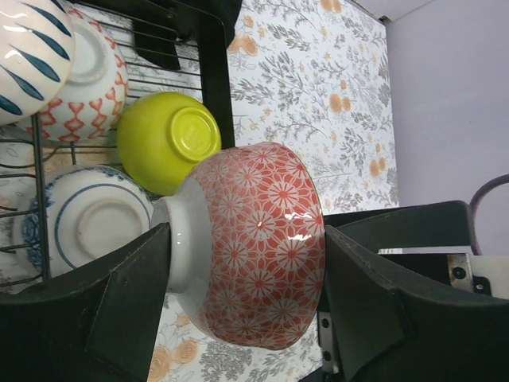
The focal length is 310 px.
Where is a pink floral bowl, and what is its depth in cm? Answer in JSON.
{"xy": [244, 216], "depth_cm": 13.3}
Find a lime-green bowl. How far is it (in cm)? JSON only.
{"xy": [167, 133], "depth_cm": 28.1}
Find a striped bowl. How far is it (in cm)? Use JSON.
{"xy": [36, 29], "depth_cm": 17.3}
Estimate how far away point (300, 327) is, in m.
0.134
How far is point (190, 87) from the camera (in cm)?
39.3
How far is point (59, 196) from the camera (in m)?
0.236
